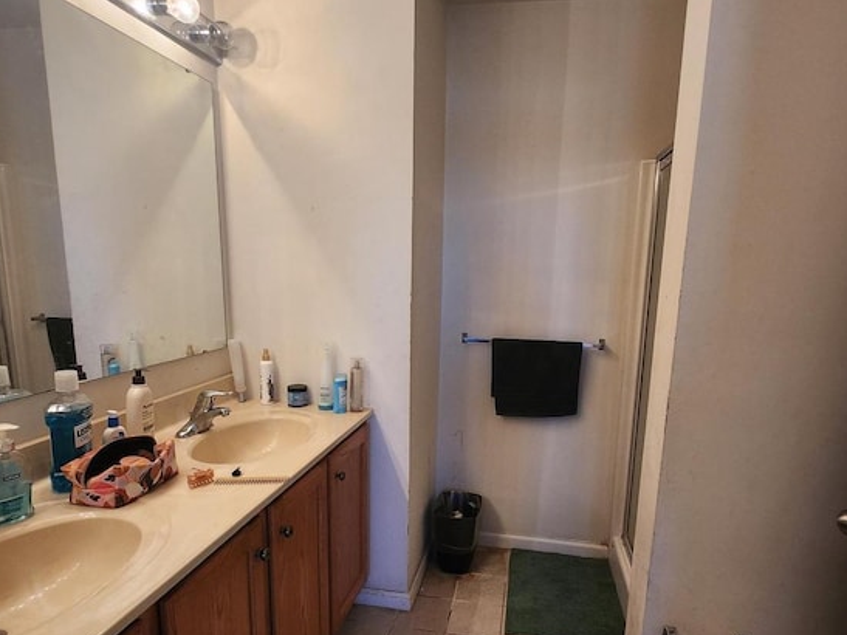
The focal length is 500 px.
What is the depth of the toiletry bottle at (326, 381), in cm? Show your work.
Edge pixels: (329, 345), (324, 411)
Actual span ≈ 24.5 cm
Span in pixels = √((329 - 324)² + (411 - 345)²) = 66 px
Depth = focal length · actual span / span in pixels = 500 · 24.5 / 66 = 185.6 cm
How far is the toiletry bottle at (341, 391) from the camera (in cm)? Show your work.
Edge pixels: (341, 373), (340, 413)
Actual span ≈ 14.7 cm
Span in pixels = √((341 - 340)² + (413 - 373)²) = 40 px
Depth = focal length · actual span / span in pixels = 500 · 14.7 / 40 = 183.8 cm
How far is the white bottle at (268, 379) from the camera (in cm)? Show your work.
Edge pixels: (267, 348), (268, 404)
Actual span ≈ 21.1 cm
Span in pixels = √((268 - 267)² + (404 - 348)²) = 56 px
Depth = focal length · actual span / span in pixels = 500 · 21.1 / 56 = 188.4 cm
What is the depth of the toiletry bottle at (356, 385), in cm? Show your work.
Edge pixels: (356, 358), (356, 412)
Actual span ≈ 20.1 cm
Span in pixels = 412 - 358 = 54 px
Depth = focal length · actual span / span in pixels = 500 · 20.1 / 54 = 186.1 cm
